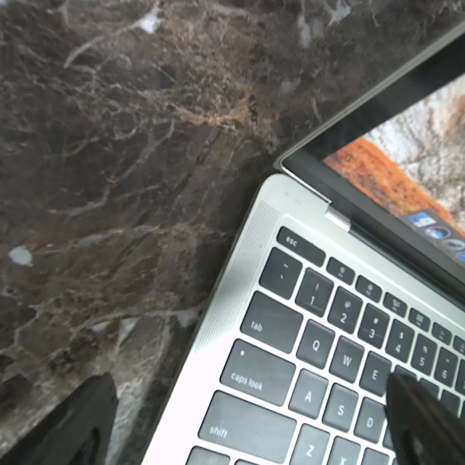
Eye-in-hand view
<question>The keyboard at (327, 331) is how far from the camera in millimetres? Answer in JSON.</question>
<answer>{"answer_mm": 141}</answer>
<question>How far do I need to slide sideways to line up with the keyboard in millimetres? Answer in JSON. Positive means left.</question>
<answer>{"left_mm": -35}</answer>
